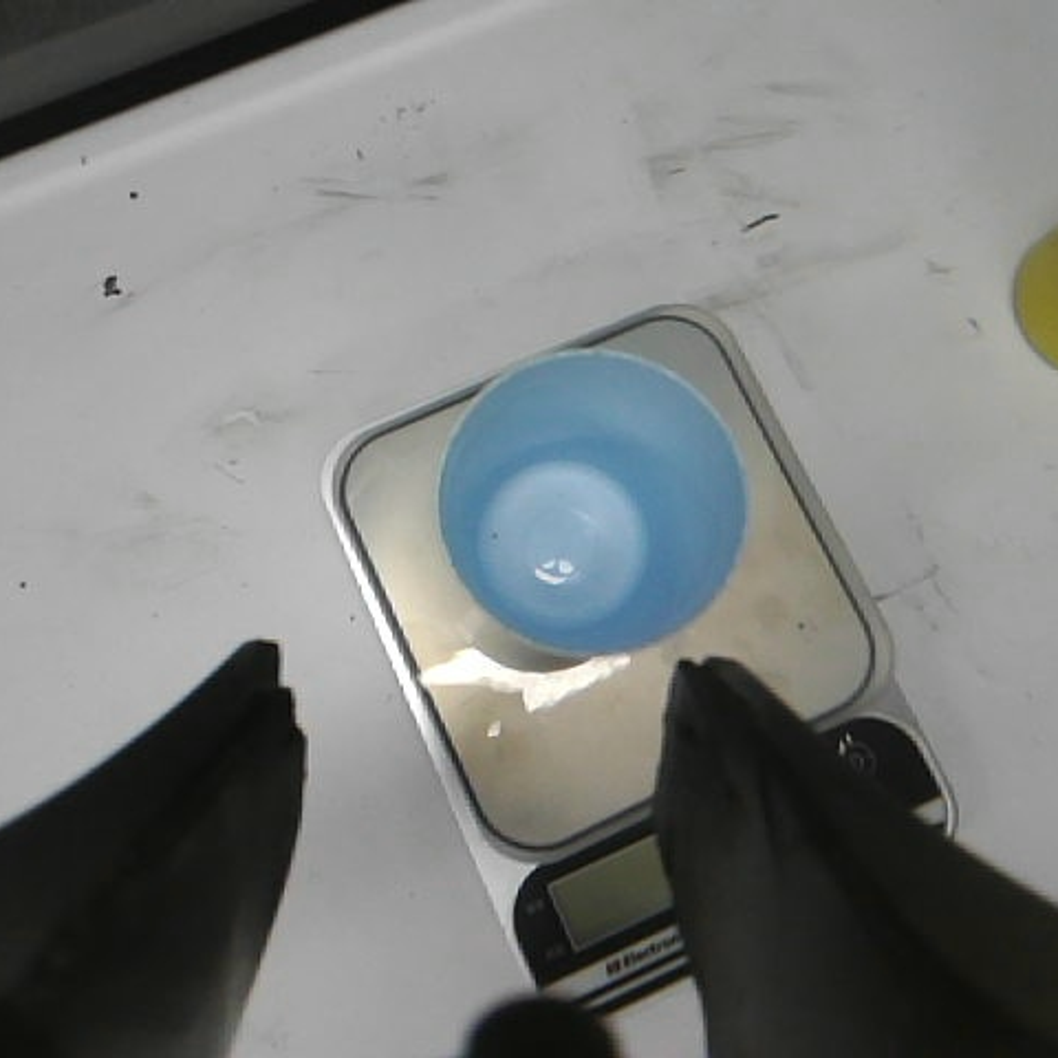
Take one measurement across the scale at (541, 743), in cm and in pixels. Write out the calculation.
True span: about 14.2 cm
Edges: (429, 745), (851, 564)
Span in the image = sqrt((851 - 429)^2 + (745 - 564)^2) = 459 px
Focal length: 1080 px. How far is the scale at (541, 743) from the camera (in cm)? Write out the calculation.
Distance from the camera = focal length * true span / span in the image = 1080 * 14.2 / 459 = 33.4 cm
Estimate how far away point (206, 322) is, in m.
0.39
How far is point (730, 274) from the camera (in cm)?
40.0
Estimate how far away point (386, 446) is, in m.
0.34
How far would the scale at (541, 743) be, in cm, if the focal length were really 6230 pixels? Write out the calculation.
Distance from the camera = focal length * true span / span in the image = 6230 * 14.2 / 459 = 192.7 cm
